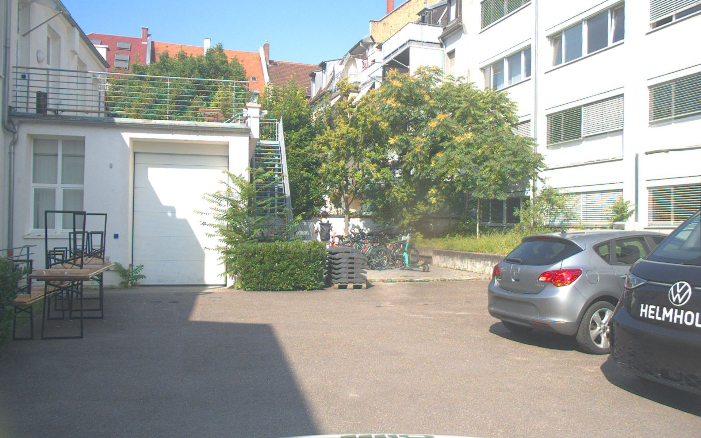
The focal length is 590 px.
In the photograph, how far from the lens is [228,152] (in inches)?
628

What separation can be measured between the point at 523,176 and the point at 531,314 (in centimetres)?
1407

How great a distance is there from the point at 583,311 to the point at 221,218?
961 centimetres

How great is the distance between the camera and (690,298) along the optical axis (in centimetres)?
502

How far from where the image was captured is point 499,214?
2962cm

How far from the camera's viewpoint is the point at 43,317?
9054mm

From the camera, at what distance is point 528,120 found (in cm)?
2509

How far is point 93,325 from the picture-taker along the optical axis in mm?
8366

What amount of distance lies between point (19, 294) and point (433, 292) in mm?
9339

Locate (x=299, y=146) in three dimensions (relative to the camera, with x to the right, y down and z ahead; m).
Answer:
(-2.58, -3.02, 27.02)

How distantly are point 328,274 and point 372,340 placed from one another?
717 cm

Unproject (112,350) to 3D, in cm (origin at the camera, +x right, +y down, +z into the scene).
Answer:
(-283, 150, 684)

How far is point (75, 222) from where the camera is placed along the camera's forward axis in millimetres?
15229

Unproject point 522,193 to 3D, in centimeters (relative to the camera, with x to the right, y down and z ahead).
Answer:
(717, -89, 2541)

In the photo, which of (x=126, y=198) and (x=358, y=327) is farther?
(x=126, y=198)

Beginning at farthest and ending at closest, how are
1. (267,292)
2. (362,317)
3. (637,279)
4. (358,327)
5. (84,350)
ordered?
(267,292) → (362,317) → (358,327) → (84,350) → (637,279)

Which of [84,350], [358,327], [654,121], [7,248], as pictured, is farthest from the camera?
[654,121]

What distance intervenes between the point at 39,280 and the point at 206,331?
86.1 inches

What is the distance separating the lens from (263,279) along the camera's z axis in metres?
13.5

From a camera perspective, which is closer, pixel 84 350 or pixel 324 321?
pixel 84 350

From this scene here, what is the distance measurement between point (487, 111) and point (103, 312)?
1843 centimetres

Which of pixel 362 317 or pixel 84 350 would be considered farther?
pixel 362 317

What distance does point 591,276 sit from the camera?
7210 millimetres
